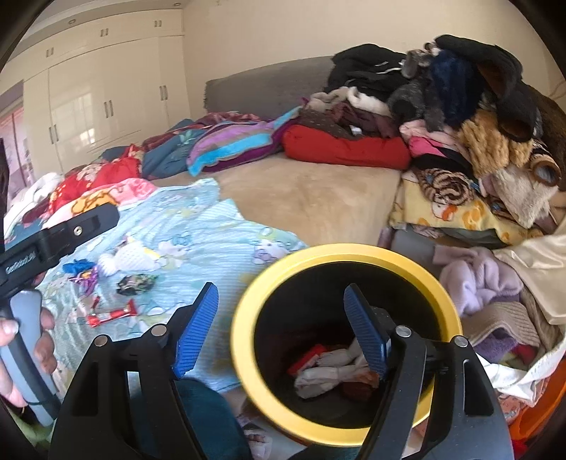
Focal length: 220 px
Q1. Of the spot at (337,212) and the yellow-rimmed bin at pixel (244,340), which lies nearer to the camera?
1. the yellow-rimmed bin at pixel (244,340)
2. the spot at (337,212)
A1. 1

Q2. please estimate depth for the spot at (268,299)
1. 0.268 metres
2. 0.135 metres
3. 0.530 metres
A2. 1

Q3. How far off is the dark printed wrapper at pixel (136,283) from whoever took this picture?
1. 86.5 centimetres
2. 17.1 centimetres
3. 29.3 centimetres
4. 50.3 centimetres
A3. 3

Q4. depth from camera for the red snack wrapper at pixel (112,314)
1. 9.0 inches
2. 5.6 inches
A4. 1

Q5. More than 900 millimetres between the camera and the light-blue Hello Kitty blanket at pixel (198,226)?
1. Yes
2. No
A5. 2

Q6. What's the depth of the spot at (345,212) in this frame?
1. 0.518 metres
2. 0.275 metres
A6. 1

